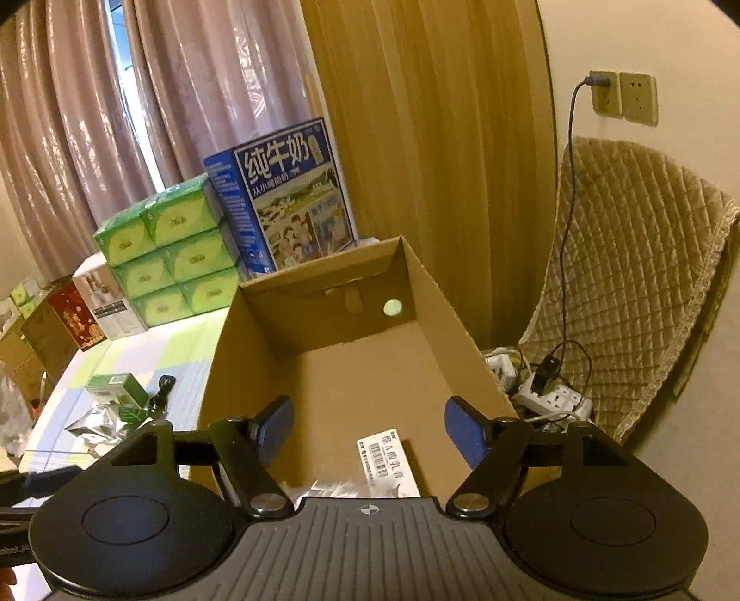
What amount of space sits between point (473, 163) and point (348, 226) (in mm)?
307

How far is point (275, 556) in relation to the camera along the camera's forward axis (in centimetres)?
4.4

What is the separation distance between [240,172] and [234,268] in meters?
0.183

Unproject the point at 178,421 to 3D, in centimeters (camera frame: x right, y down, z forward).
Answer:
(-26.7, 14.2, 42.6)

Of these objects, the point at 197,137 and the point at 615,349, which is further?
the point at 197,137

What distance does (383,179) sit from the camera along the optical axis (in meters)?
0.671

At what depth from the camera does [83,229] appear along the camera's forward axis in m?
1.261

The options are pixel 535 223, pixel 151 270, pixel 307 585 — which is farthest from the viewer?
pixel 535 223

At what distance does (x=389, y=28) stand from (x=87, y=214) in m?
1.625

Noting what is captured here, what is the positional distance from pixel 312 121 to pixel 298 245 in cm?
24.2

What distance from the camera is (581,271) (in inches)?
24.30

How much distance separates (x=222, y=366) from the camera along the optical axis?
310mm

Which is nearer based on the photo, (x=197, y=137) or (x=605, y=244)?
(x=605, y=244)

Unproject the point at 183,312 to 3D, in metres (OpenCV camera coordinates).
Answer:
(-0.374, -0.018, 0.639)

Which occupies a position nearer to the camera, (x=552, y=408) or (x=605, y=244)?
(x=605, y=244)

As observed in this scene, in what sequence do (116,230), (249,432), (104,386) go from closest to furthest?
(249,432)
(104,386)
(116,230)

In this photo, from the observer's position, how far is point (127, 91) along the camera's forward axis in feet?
3.292

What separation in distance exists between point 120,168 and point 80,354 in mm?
1058

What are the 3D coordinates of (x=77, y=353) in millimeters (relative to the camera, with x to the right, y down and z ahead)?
(-732, 81, 649)

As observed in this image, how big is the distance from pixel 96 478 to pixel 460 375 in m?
0.287

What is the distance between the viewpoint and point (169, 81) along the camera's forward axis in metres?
1.053

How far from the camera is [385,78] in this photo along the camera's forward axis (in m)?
0.549

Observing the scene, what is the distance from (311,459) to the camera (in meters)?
0.344
